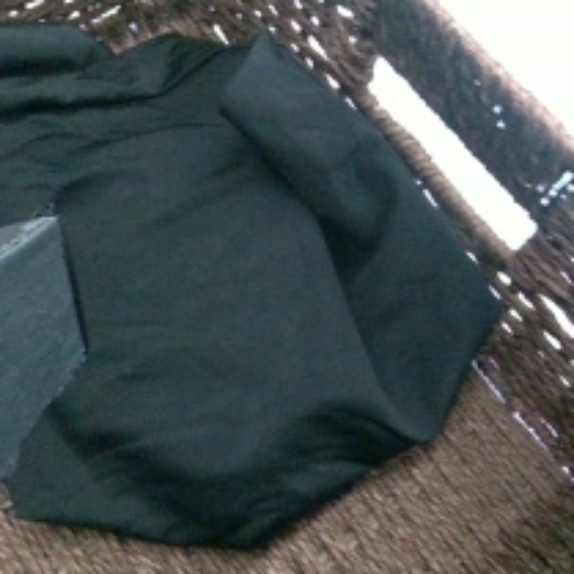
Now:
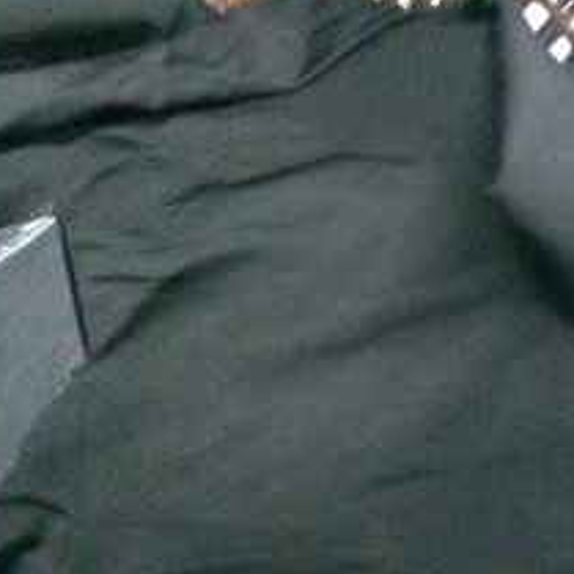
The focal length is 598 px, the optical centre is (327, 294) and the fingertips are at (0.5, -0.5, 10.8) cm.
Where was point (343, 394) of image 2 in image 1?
[168, 245]
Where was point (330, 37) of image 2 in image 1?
[181, 63]
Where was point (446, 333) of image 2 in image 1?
[225, 207]
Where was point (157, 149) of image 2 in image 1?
[69, 128]
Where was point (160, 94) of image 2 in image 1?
[72, 94]
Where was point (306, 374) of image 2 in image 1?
[149, 236]
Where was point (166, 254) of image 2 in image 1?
[65, 173]
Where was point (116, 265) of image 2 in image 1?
[37, 179]
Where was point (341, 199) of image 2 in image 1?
[173, 144]
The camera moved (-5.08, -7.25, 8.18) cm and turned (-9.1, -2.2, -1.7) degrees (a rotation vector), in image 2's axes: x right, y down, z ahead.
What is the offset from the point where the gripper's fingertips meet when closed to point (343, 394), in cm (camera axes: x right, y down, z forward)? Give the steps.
Same point in image 1: (168, 245)
Lens distortion: small
With the camera's turn undone = (168, 245) rotated by (9.1, 2.2, 1.7) degrees = (191, 144)
Shift in y = 144 - 394 = -250 px
Pixels from centre = 144 - 294 = -150 px
Depth = (focal length * move down - pixels from centre * move ahead) / shift = (598 * (-7.25) - (-150) * 8.18) / (-250) = (-4335.5 - (-1227)) / (-250) = -3108.5 / (-250) = 12.4 cm
Right of the camera = (x - centre x) * depth / focal length = (343 - 327) * 12.4 / 598 = 0.3 cm
Down from the camera = (y - centre y) * depth / focal length = (394 - 294) * 12.4 / 598 = 2.1 cm
Offset = (right, down, depth) - fingertips = (0.3, 2.1, 12.4) - (0.5, -0.5, 10.8) = (-0.2, 2.6, 1.6) cm
Would the fingertips close on that exact spot? no
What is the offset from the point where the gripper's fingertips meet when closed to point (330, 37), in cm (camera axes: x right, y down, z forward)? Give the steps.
Same point in image 1: (181, 63)
Lens distortion: small
With the camera's turn undone = (181, 63) rotated by (9.1, 2.2, 1.7) degrees = (203, -56)
Shift in x = 203 - 330 = -127 px
Pixels from centre = 203 - 327 = -124 px
Depth = (focal length * move right - pixels from centre * move ahead) / shift = (598 * (-5.08) - (-124) * 8.18) / (-127) = (-3037.84 - (-1014.32)) / (-127) = -2023.52 / (-127) = 15.9 cm
Right of the camera = (x - centre x) * depth / focal length = (330 - 327) * 15.9 / 598 = 0.1 cm
Down from the camera = (y - centre y) * depth / focal length = (37 - 294) * 15.9 / 598 = -6.8 cm
Offset = (right, down, depth) - fingertips = (0.1, -6.8, 15.9) - (0.5, -0.5, 10.8) = (-0.4, -6.3, 5.1) cm
Would the fingertips close on that exact spot? no
